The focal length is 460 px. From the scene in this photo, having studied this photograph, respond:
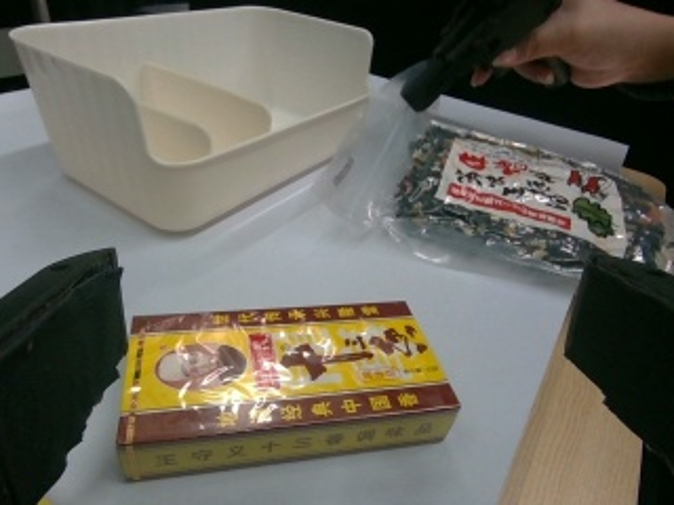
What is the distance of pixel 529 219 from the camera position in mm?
299

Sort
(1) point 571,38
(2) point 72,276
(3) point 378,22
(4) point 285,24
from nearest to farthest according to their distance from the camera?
(2) point 72,276, (1) point 571,38, (4) point 285,24, (3) point 378,22

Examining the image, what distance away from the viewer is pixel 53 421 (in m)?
0.06

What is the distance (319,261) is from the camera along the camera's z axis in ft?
0.88

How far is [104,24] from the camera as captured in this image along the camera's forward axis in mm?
298

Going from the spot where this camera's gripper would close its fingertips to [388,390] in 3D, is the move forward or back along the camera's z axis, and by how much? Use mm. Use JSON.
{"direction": "forward", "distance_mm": 57}

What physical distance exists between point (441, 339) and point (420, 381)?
5.8 centimetres

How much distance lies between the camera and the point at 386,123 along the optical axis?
0.38m

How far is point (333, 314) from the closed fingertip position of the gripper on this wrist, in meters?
0.09

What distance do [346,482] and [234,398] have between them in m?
0.05

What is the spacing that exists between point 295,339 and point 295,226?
4.80 inches

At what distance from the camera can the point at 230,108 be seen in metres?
0.30

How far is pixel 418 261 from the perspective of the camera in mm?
281

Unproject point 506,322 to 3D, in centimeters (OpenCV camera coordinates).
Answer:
(8.9, 3.7, 24.8)

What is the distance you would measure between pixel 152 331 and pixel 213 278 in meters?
0.07

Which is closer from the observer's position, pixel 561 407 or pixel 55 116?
pixel 561 407

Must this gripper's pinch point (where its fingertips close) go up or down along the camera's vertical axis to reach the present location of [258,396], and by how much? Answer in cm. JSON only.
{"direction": "down", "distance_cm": 4.3}

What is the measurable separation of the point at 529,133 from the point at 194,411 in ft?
1.53

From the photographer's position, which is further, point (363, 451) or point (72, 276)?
point (363, 451)

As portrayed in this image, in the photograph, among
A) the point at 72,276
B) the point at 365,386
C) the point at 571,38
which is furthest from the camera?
the point at 571,38

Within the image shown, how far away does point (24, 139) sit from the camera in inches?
13.40

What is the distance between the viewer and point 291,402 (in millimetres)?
160

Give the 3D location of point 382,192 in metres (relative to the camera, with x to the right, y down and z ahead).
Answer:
(0.033, -0.044, 0.343)

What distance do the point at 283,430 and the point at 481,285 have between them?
6.32 inches

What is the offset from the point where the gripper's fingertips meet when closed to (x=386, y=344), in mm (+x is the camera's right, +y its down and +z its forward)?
(19, 30, 76)

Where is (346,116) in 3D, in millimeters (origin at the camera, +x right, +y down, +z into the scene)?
(7, -104, 352)

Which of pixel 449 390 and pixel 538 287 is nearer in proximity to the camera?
pixel 449 390
